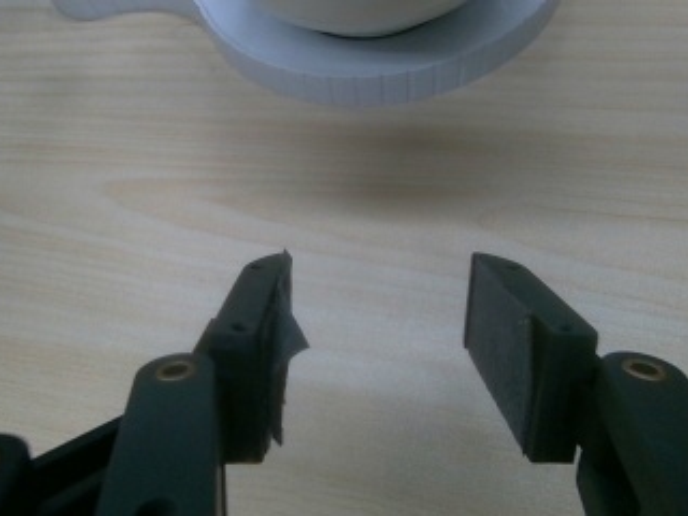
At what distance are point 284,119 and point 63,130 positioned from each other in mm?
101

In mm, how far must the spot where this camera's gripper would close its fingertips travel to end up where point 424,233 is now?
53

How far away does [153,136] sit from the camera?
0.637 ft

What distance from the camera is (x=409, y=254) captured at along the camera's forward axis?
15.7 cm

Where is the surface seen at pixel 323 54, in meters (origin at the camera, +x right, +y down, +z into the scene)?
(-0.008, -0.079, 0.181)

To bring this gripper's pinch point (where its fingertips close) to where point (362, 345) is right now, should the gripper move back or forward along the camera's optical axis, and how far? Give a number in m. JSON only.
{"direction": "forward", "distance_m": 0.034}

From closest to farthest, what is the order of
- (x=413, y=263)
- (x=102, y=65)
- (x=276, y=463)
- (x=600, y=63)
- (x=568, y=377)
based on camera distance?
(x=568, y=377) < (x=276, y=463) < (x=413, y=263) < (x=600, y=63) < (x=102, y=65)

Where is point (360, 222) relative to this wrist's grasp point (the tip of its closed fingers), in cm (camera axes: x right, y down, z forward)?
(-0.1, -1.9, 5.2)

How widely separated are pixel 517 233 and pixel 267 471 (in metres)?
0.108

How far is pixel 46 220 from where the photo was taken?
0.183 meters

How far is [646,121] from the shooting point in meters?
0.167

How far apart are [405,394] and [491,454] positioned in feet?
0.092

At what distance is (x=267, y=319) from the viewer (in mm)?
80

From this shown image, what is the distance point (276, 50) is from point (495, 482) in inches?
6.67

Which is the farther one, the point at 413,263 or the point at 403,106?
the point at 403,106

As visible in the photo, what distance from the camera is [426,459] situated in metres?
0.130

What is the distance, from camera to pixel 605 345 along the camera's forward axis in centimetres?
13.7

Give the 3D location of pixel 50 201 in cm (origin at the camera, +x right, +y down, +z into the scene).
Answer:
(-11.9, -2.3, 18.7)

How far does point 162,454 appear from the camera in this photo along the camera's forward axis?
0.171 ft

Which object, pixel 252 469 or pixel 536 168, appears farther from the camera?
pixel 536 168

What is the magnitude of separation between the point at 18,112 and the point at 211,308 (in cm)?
14.4

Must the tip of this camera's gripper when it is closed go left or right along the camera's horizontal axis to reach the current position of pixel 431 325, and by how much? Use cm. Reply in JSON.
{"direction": "right", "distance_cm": 2.0}

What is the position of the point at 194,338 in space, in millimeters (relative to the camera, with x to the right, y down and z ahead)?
(-50, 27, 154)

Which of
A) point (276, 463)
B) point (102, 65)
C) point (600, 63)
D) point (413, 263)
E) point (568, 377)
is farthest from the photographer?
point (102, 65)

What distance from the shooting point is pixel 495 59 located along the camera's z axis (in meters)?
0.181

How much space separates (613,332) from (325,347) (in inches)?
3.38
